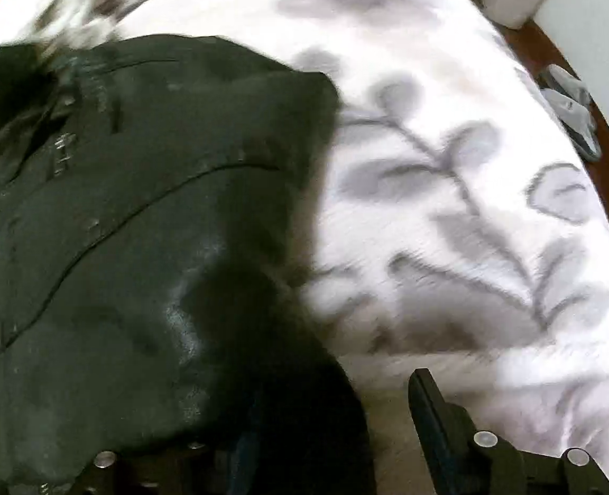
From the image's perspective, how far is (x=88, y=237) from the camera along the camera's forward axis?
100mm

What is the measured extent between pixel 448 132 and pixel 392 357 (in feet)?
0.421

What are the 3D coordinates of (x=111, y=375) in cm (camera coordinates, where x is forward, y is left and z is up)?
(8.5, 6.1, -3.7)

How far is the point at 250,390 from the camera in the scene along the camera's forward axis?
9.4 cm

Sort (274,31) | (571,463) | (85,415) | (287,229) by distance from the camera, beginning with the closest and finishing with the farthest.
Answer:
(571,463) → (85,415) → (287,229) → (274,31)

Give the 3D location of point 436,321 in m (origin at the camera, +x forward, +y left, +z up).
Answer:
(0.131, -0.056, -0.031)

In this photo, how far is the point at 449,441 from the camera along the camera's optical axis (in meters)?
0.068

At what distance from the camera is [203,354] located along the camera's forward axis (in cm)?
8.9

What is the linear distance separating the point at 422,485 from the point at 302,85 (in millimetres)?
192

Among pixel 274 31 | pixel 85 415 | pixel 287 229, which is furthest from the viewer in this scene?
pixel 274 31

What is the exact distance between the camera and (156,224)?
0.103 metres

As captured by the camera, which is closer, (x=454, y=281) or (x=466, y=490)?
(x=466, y=490)

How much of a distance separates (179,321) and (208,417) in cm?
2.9

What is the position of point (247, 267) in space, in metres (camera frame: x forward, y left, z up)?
(0.105, 0.018, -0.006)

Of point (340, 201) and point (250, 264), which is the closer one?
point (250, 264)

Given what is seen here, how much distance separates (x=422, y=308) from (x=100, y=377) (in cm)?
12.6

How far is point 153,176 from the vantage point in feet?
0.369

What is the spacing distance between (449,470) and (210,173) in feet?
0.385

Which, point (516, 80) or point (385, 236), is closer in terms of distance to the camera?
point (385, 236)

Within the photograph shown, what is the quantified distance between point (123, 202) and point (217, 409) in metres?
0.077

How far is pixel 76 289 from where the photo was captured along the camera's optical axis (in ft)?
0.303

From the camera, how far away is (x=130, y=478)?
6.0cm

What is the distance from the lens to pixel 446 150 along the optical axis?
0.165 meters
